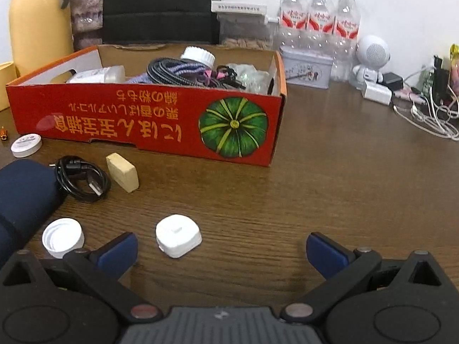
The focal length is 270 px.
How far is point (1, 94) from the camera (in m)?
0.333
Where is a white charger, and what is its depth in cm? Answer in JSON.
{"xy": [178, 236], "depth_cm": 15.6}
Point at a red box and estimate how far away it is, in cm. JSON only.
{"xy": [153, 120], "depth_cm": 22.8}
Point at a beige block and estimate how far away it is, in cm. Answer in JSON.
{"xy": [122, 173], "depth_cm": 19.1}
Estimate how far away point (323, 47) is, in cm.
50.4
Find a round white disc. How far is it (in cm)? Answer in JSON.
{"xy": [26, 144], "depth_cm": 23.7}
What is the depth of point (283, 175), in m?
0.234
